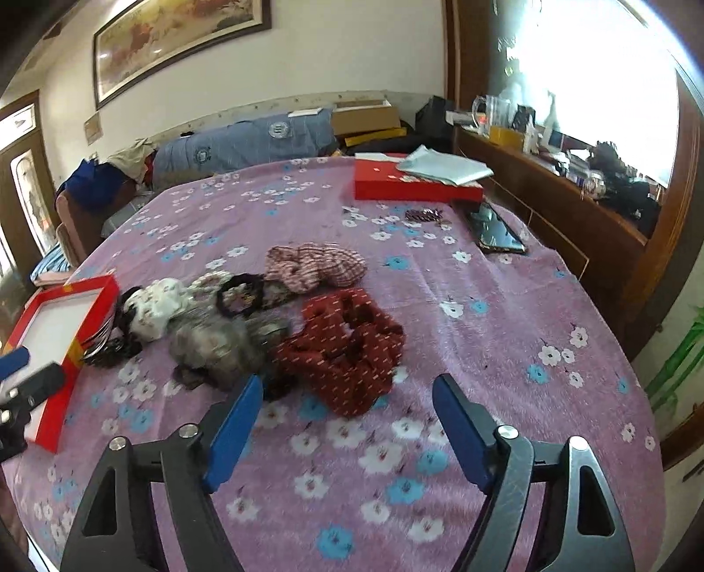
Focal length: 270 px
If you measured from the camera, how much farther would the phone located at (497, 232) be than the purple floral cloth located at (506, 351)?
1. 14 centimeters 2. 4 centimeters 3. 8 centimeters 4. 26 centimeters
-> 1. 14 centimeters
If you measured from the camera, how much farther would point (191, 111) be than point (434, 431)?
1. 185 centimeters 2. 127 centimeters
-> 2. 127 centimeters
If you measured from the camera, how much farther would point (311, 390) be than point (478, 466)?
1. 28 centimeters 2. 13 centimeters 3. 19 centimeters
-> 2. 13 centimeters
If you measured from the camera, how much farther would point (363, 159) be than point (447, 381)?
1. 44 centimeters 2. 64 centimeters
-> 1. 44 centimeters
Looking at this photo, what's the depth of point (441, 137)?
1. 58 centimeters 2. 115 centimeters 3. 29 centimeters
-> 2. 115 centimeters
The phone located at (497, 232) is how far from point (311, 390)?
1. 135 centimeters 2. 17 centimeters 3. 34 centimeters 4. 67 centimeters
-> 3. 34 centimeters
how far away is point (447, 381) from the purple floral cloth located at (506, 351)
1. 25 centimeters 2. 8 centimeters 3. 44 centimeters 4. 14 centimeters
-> 4. 14 centimeters
